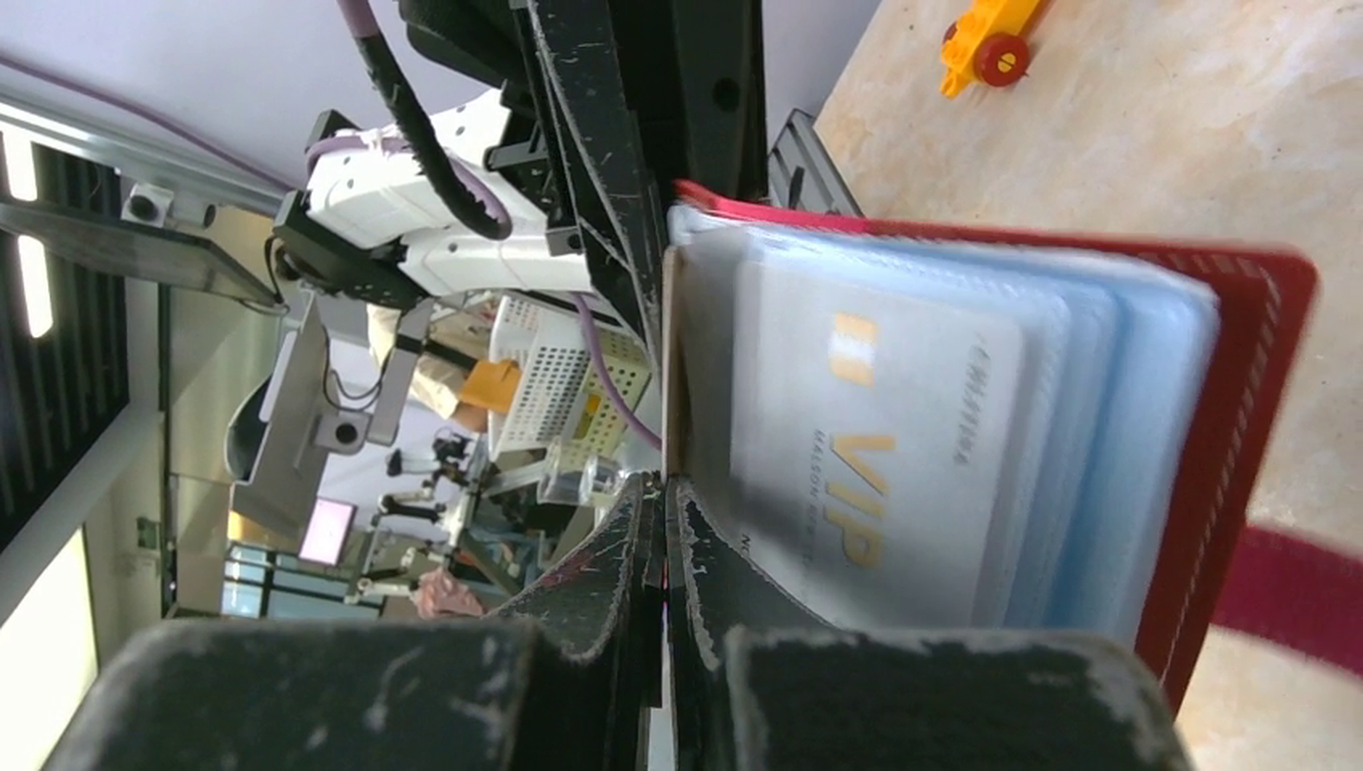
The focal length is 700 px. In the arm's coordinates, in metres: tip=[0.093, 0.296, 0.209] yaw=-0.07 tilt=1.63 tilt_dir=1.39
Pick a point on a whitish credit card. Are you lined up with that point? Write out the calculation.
Whitish credit card: at (878, 376)
Going straight down, the gripper lands at: (1266, 666)
Error right in the image ≈ 0.048 m (measured parallel to the ground, though from here the point appears left of the landing spot)
Error up in the image ≈ -0.005 m (measured parallel to the ground, though from here the point appears above the landing spot)
Image right, in the arm's axes = (cos(yaw), sin(yaw)) = (cos(-0.07), sin(-0.07)) = (0.998, -0.070)
Image up, in the arm's axes = (-sin(yaw), cos(yaw)) = (0.070, 0.998)
Move = error right * image right + error up * image up = 0.048 * (0.998, -0.070) + (-0.005) * (0.070, 0.998) = (0.048, -0.008) m
Goal = tip + move = (0.093, 0.296) + (0.048, -0.008) = (0.141, 0.288) m
Length of the move = sqrt(0.048^2 + (-0.008)^2) = 0.049 m
Lined up (within 0.02 m)? 0.049 >= 0.02, so no
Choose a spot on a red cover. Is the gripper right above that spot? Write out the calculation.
Red cover: at (1260, 280)
Going straight down, the gripper lands at: (1266, 666)
Error right in the image ≈ 0.094 m
Error up in the image ≈ -0.020 m (measured parallel to the ground, though from here the point appears above the landing spot)
Image right, in the arm's axes = (cos(yaw), sin(yaw)) = (cos(-0.07), sin(-0.07)) = (0.998, -0.070)
Image up, in the arm's axes = (-sin(yaw), cos(yaw)) = (0.070, 0.998)
Move = error right * image right + error up * image up = 0.094 * (0.998, -0.070) + (-0.020) * (0.070, 0.998) = (0.092, -0.027) m
Goal = tip + move = (0.093, 0.296) + (0.092, -0.027) = (0.185, 0.269) m
Length of the move = sqrt(0.092^2 + (-0.027)^2) = 0.096 m
Lined up (within 0.02 m)? 0.096 >= 0.02, so no
